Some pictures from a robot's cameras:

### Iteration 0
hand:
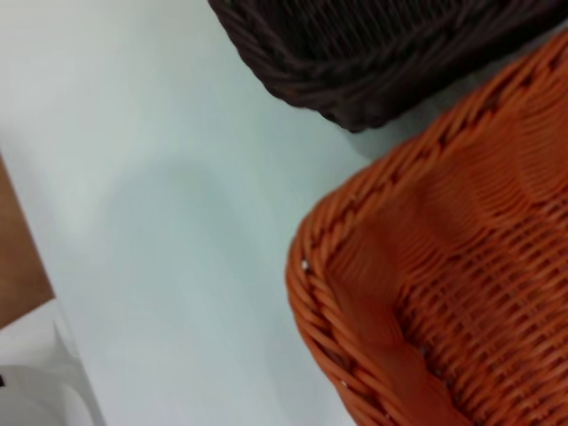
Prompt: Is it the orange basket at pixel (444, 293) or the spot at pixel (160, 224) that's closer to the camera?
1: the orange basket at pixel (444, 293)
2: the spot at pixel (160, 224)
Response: 1

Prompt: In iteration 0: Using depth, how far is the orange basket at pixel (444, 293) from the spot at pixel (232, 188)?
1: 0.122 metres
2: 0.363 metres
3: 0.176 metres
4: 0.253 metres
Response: 1


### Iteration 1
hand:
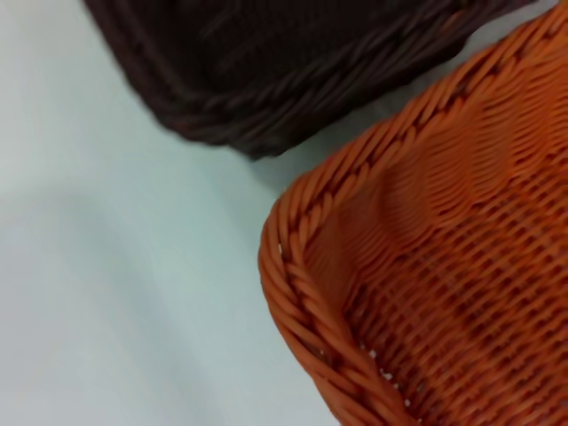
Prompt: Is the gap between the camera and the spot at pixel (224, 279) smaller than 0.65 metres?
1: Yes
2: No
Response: 1

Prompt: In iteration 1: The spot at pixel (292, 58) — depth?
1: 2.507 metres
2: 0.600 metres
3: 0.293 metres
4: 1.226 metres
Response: 3

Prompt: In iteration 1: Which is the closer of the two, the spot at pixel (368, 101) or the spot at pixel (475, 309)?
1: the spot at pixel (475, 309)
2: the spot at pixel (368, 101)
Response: 1

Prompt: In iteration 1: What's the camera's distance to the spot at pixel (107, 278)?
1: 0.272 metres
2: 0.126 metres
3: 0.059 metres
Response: 1

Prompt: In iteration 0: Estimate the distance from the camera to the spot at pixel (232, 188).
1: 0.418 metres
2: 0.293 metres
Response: 2

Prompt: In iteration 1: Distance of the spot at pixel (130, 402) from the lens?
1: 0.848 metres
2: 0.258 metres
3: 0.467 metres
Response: 2

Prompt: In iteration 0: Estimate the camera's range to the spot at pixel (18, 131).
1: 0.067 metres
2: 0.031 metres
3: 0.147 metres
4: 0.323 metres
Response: 4

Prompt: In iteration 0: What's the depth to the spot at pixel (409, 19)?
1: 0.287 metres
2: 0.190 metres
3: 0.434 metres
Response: 1

